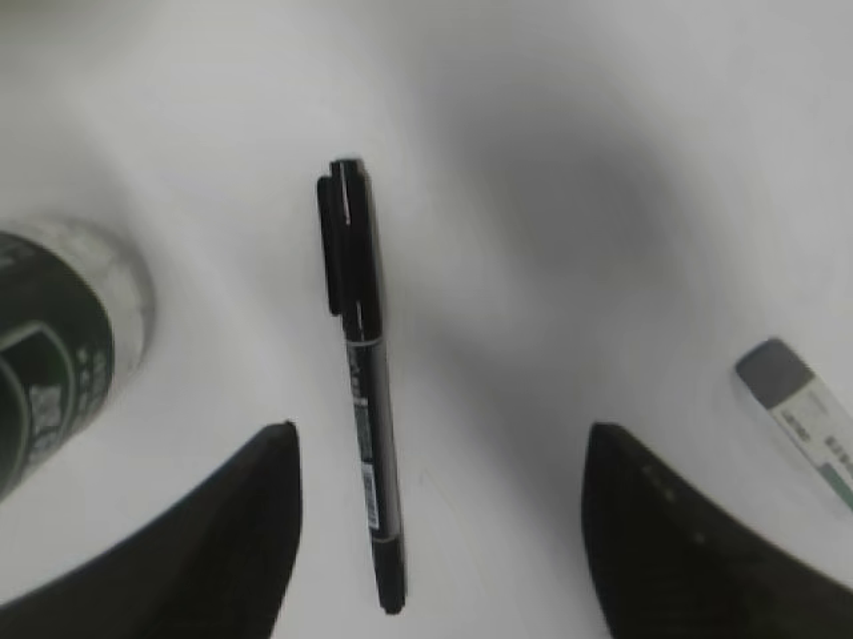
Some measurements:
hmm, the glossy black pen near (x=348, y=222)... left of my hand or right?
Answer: Left
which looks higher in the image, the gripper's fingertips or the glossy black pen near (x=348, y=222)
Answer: The glossy black pen near (x=348, y=222)
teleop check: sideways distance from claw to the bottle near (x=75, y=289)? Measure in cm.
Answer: Left by 8.4 cm
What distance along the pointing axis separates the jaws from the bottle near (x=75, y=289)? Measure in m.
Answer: About 0.042 m
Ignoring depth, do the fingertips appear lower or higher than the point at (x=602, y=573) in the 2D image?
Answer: Higher
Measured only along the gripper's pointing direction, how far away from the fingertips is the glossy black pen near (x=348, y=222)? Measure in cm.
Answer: About 6.3 cm
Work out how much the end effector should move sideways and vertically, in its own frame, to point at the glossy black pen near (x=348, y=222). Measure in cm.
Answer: Left by 2.3 cm; up by 3.0 cm
